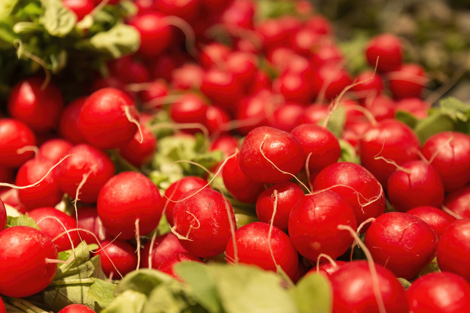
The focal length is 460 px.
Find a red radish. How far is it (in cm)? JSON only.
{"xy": [263, 248], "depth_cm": 19.3}
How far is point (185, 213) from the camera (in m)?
0.209
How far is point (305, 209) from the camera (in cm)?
19.2
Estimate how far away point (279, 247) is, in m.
0.195
